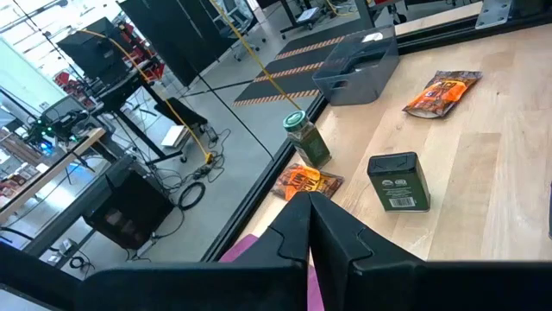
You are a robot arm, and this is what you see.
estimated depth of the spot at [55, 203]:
306 cm
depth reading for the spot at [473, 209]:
33 cm
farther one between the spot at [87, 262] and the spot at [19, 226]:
the spot at [19, 226]
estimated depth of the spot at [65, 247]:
247 cm
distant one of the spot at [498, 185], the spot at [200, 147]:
the spot at [200, 147]
